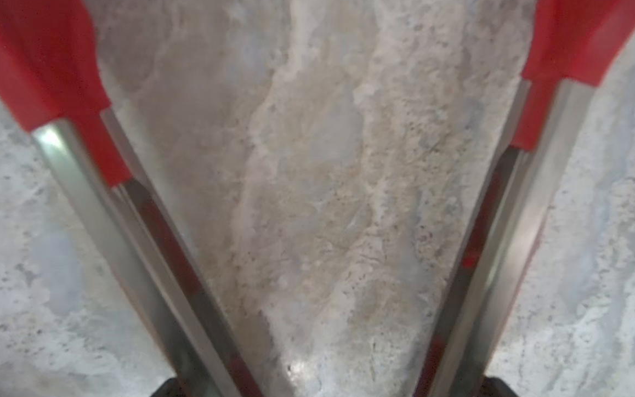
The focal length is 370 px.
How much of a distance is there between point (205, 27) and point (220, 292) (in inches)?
2.30

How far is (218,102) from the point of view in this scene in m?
0.08

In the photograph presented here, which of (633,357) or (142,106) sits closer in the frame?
(142,106)

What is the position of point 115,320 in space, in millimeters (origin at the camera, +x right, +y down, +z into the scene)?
(-50, 28, 95)

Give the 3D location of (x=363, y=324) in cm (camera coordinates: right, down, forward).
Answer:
(1.3, 3.2, 10.0)

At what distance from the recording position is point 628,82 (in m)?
0.09

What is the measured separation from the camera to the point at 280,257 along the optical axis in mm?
94

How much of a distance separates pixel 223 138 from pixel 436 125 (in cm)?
5.1

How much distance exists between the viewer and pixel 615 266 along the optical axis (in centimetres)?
10.1

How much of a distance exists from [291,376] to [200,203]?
0.05 meters

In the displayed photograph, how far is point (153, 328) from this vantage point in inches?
2.87

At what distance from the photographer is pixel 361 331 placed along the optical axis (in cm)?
10.0

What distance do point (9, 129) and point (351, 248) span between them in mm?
81

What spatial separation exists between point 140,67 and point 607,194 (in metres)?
0.12

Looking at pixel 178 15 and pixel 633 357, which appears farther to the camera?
pixel 633 357

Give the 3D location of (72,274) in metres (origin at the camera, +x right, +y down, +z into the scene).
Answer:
(-0.059, 0.017, 0.091)

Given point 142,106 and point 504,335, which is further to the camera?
point 504,335

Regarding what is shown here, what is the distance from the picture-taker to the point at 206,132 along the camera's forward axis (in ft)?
0.28

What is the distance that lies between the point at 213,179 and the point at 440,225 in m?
0.06

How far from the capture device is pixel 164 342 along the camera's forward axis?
7.4 centimetres

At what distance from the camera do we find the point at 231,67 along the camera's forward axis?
82mm
